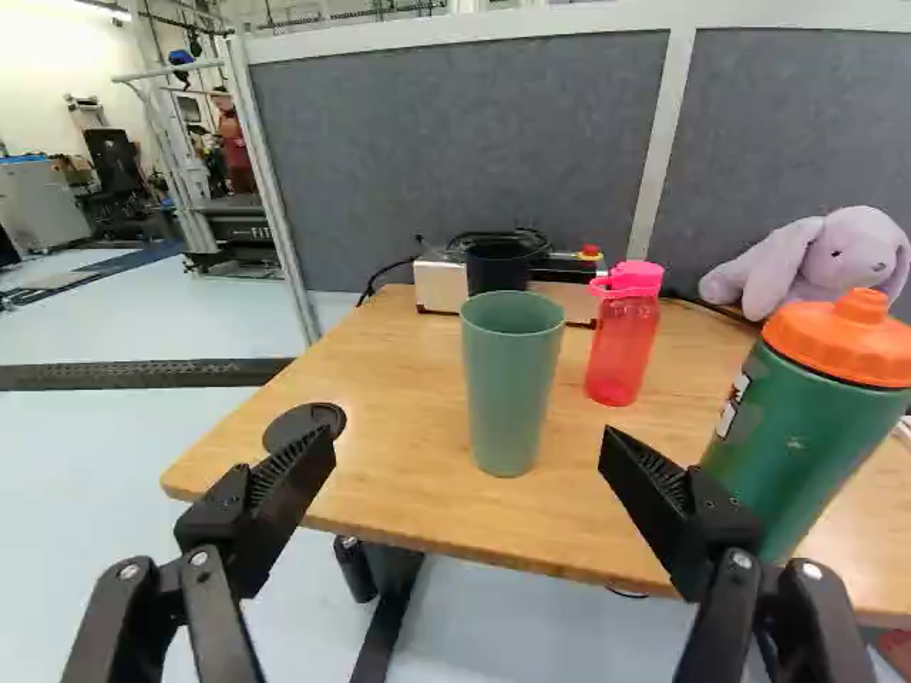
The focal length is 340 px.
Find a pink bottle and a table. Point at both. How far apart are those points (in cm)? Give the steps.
Pink bottle: at (625, 343), depth ≈ 38.6 cm
Table: at (392, 464), depth ≈ 35.8 cm
Offset across the image ≈ 29.0 cm
Depth offset = 38.6 - 35.8 = 2.8 cm
Straight-line distance = √(offset across the image² + depth offset²) = √(29.0² + 2.8²) = 29.1 cm
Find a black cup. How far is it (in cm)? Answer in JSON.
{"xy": [497, 266], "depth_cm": 41.8}
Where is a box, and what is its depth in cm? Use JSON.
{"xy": [440, 285], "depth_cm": 64.5}
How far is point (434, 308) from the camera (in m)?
0.67
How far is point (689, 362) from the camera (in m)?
0.51
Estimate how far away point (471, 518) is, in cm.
30.3
